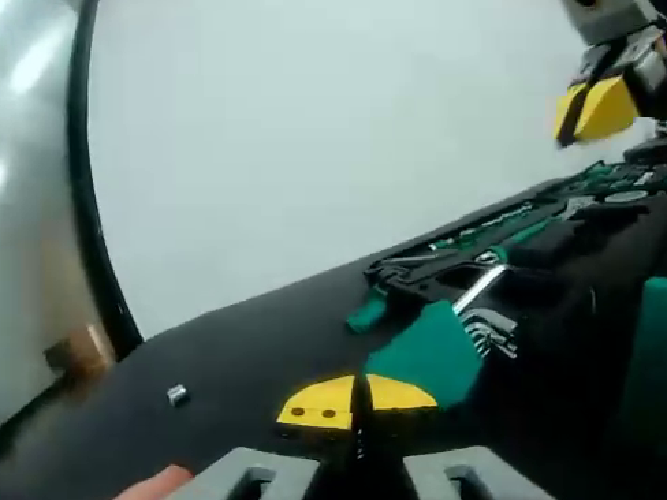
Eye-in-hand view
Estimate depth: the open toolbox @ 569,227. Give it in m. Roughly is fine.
About 0.18 m.
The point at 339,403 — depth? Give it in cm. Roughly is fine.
About 8 cm.
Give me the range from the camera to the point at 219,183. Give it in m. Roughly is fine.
About 0.55 m.
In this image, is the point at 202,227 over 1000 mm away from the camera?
No.
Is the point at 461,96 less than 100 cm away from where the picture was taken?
Yes.
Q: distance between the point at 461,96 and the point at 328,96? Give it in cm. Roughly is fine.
About 35 cm.
